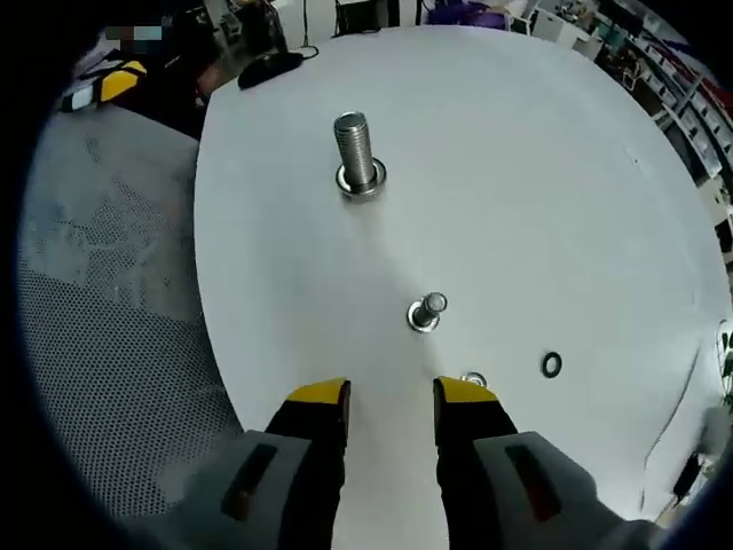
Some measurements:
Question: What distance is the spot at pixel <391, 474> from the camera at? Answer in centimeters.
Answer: Roughly 12.2 centimeters from the viewpoint.

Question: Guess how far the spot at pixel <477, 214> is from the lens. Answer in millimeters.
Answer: I'd estimate 171 millimeters.

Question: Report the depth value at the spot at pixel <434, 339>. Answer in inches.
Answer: About 5.8 inches from the camera.

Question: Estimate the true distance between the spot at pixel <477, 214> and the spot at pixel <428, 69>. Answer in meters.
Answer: It comes to 0.247 meters.

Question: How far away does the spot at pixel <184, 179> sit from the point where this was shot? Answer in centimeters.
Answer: Around 21.6 centimeters.

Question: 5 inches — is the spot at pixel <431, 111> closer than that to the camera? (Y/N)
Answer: N.

